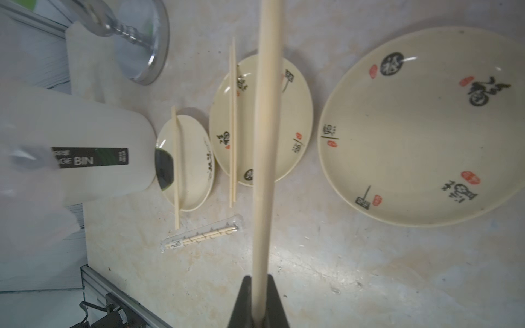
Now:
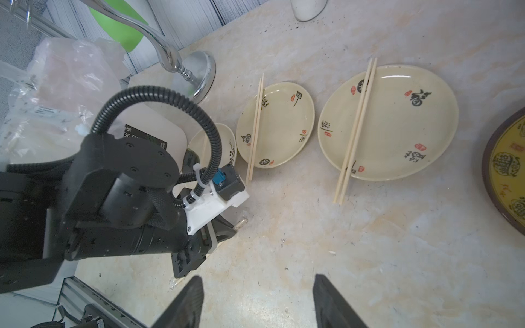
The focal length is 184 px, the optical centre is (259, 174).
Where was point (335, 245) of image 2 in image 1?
[339, 282]
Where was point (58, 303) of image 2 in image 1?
[84, 287]
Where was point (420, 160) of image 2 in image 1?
[466, 200]
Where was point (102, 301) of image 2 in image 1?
[118, 292]
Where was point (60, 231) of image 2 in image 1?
out of view
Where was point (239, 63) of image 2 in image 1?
[197, 11]
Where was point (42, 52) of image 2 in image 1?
out of view
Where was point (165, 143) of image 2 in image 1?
[125, 150]
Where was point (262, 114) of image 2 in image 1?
[240, 103]
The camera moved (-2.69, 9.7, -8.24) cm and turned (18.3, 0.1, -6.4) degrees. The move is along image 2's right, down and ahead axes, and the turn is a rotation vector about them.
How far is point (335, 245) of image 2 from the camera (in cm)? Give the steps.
Same point in image 1: (339, 282)
Lens distortion: small, but non-square pixels can throw off triangulation
Depth by eye ≈ 24.5 cm
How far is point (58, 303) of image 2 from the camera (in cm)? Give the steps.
Same point in image 1: (84, 287)
Lens distortion: small, but non-square pixels can throw off triangulation
Depth by eye ≈ 57.9 cm
